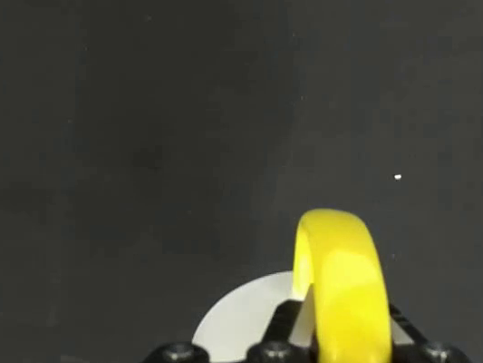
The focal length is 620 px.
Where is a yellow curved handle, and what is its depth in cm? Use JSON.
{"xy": [334, 257], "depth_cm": 14.9}
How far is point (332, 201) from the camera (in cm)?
28.6
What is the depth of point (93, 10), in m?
0.25
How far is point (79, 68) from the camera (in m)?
0.26
